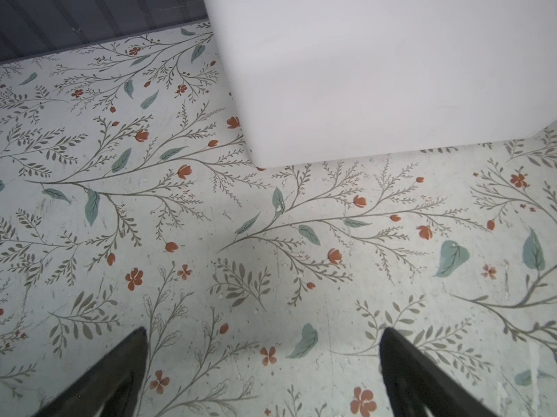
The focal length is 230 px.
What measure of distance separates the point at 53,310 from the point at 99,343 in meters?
0.055

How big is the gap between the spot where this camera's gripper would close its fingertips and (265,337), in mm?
93

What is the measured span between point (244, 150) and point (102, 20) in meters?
0.331

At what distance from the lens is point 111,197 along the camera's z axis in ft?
0.747

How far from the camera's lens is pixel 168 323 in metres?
0.183

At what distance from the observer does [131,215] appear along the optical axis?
21.9cm

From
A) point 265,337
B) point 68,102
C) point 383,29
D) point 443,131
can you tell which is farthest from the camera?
point 68,102

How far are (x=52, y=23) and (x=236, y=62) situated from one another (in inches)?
16.41

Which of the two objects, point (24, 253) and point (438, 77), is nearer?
point (438, 77)

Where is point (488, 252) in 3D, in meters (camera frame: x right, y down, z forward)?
(0.164, 0.032, 0.196)

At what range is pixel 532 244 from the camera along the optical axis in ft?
0.648

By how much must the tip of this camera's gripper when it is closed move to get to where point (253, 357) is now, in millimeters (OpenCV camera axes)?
(-12, 52, 79)

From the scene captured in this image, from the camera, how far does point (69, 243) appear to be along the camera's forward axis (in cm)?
21.1

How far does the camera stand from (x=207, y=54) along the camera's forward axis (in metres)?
0.301

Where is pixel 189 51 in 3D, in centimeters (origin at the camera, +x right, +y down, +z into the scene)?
(-11.9, -19.6, 30.5)

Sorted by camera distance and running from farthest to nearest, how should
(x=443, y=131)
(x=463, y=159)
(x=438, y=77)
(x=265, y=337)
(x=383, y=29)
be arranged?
1. (x=463, y=159)
2. (x=443, y=131)
3. (x=265, y=337)
4. (x=438, y=77)
5. (x=383, y=29)

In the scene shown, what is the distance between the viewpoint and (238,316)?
7.22 inches

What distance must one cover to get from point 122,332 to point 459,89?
0.298m

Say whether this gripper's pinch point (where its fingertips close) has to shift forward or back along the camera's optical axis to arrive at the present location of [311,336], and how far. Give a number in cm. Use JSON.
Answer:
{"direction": "forward", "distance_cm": 8.4}

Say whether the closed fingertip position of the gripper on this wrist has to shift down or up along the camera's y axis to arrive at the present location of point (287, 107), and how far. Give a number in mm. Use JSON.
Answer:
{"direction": "up", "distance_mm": 116}

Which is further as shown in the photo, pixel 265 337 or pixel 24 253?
pixel 24 253

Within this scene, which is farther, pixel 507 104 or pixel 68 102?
pixel 68 102

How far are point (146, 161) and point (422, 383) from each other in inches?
10.61

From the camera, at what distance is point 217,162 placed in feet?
0.783

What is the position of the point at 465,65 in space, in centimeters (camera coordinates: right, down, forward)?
(11.0, -7.9, 14.8)

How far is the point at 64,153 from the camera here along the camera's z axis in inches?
9.91

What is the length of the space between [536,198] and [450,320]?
127 mm
